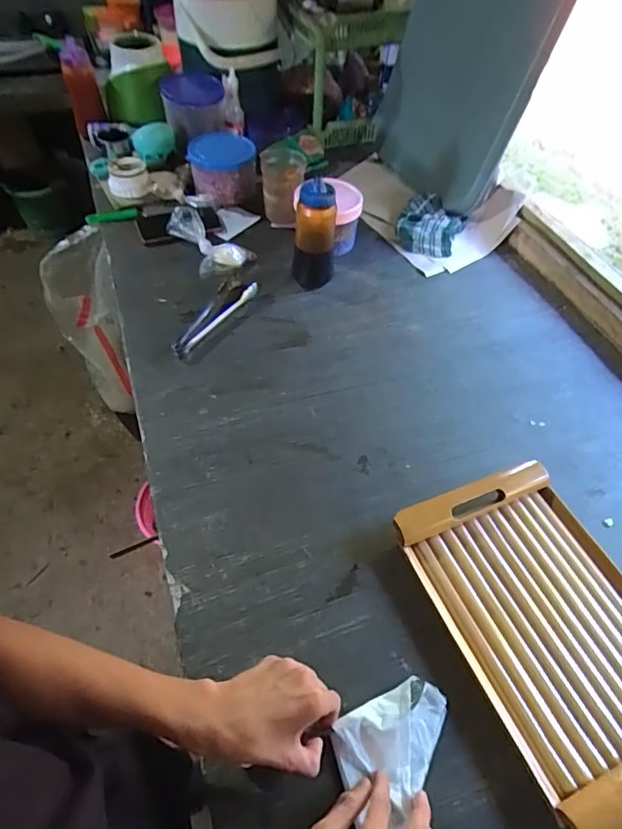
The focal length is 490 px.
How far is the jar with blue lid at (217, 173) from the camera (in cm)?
108.8
